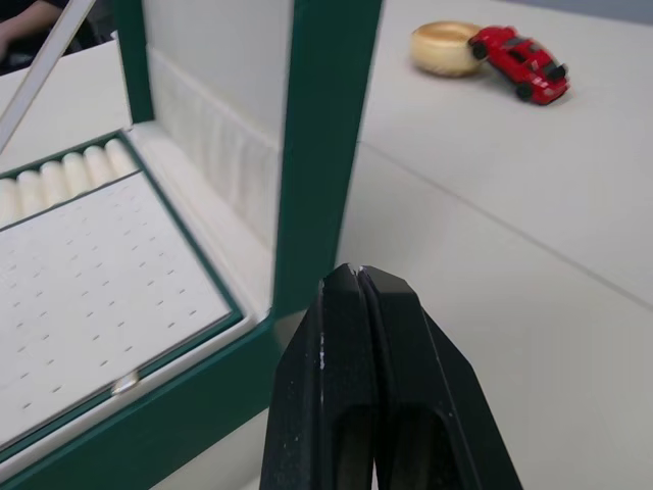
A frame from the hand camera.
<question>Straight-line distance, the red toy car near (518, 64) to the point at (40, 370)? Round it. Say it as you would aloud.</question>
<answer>forty-two centimetres</answer>
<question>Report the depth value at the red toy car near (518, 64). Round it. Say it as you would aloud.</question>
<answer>thirty-six centimetres</answer>
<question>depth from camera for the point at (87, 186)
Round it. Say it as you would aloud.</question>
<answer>twenty-four centimetres</answer>
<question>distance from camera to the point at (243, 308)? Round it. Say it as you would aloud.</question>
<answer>sixteen centimetres</answer>
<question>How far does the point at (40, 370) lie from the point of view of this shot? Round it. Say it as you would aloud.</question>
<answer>fifteen centimetres</answer>
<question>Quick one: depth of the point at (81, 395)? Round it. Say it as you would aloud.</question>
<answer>fourteen centimetres</answer>
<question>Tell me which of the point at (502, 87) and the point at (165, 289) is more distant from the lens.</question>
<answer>the point at (502, 87)</answer>
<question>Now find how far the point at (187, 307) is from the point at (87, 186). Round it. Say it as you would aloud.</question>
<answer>fourteen centimetres</answer>
